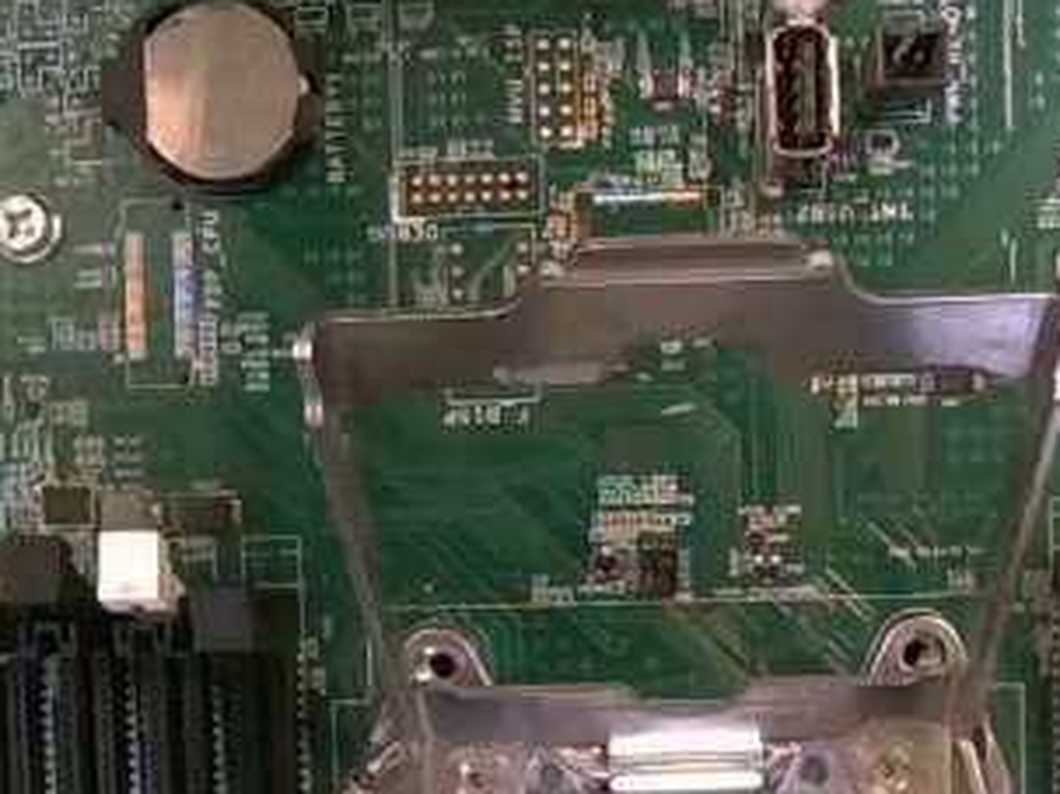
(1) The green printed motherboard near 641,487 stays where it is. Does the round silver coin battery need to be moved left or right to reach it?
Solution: right
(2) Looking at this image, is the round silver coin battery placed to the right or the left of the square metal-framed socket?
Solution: left
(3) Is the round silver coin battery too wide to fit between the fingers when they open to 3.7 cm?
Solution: no
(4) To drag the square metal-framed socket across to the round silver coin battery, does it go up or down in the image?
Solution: up
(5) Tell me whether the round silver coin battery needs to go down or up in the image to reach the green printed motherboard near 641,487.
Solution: down
